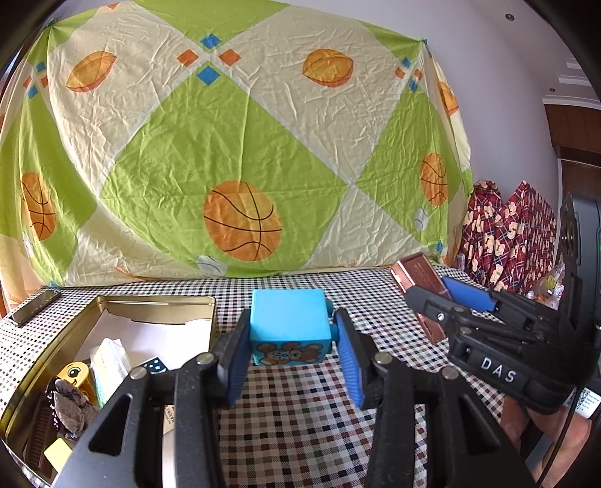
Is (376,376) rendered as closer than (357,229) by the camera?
Yes

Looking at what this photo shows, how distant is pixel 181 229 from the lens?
1.302 ft

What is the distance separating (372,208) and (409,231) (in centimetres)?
15.0

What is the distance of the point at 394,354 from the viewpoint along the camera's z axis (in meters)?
0.256

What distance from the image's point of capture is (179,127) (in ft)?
1.112

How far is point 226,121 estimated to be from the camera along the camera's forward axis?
366 millimetres

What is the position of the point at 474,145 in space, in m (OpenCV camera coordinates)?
(0.680, -0.419, 0.585)

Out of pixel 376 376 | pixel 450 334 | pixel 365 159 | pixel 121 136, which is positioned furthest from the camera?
pixel 365 159

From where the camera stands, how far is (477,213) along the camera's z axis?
635mm

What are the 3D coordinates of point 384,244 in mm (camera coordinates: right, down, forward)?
(230, -30, 552)

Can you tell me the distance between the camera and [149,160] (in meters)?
0.339

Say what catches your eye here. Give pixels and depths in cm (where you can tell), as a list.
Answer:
- blue cube (289, 330): 10.2 cm
- basketball sheet (240, 150): 39.1 cm
- tissue pack (109, 360): 14.0 cm
- checked tablecloth (301, 413): 17.4 cm
- open gold tin box (113, 304): 25.3 cm
- yellow toy (73, 375)

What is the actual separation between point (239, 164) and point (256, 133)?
0.237ft

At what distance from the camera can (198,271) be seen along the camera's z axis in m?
0.451

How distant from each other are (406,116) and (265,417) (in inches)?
27.48

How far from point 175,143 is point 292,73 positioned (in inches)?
11.12

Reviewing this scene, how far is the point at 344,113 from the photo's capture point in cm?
43.5

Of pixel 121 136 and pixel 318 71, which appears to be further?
pixel 318 71
